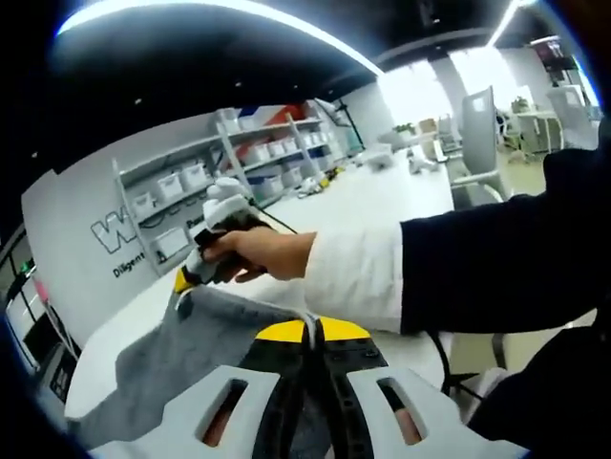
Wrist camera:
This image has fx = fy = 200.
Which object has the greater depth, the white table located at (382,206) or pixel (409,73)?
pixel (409,73)
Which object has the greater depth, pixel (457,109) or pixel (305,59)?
pixel (457,109)
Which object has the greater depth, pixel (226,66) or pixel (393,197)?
pixel (226,66)
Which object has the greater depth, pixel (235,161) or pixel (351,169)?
pixel (235,161)
